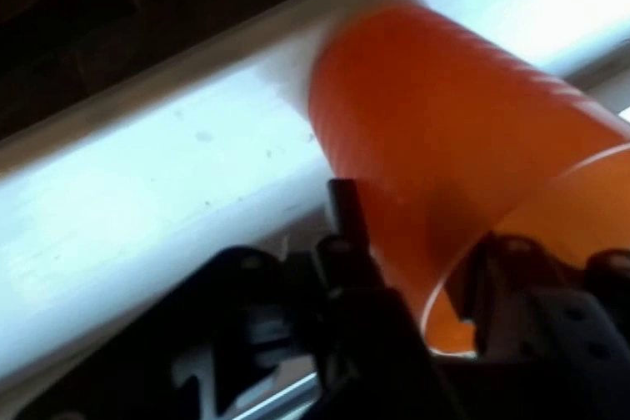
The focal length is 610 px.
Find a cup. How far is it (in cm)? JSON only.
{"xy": [452, 99], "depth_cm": 15.9}
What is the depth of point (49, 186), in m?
0.201
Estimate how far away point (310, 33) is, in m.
0.204
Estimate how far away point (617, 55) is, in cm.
29.6
